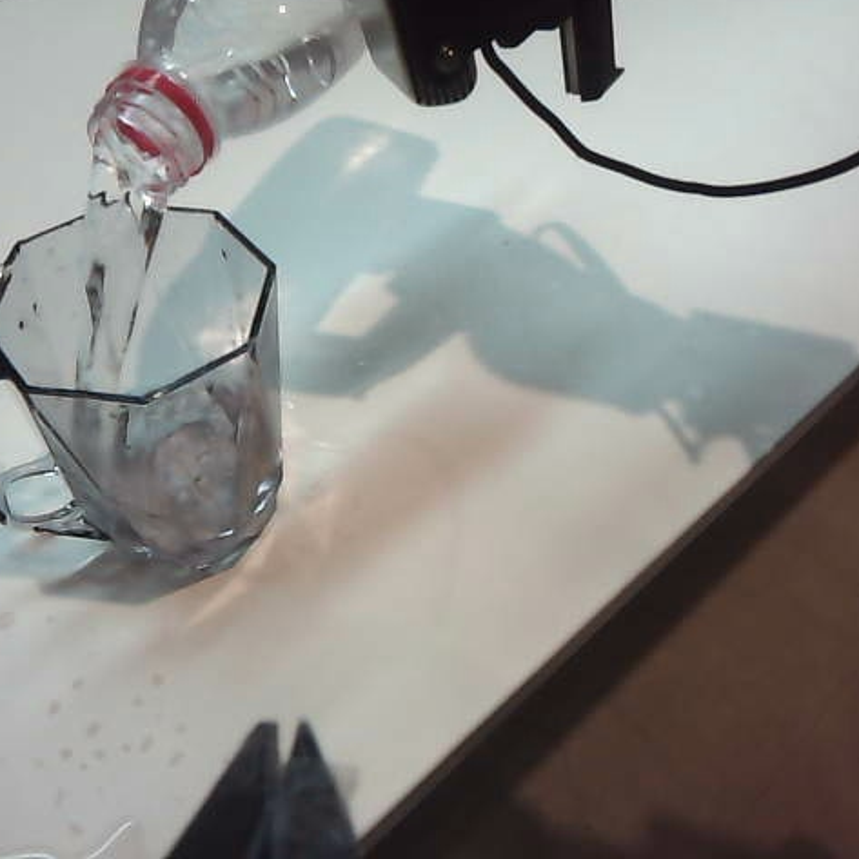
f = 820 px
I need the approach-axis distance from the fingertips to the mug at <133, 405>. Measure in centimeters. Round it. 13
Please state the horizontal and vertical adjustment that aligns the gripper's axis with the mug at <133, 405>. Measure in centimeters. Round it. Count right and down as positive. -5, 2
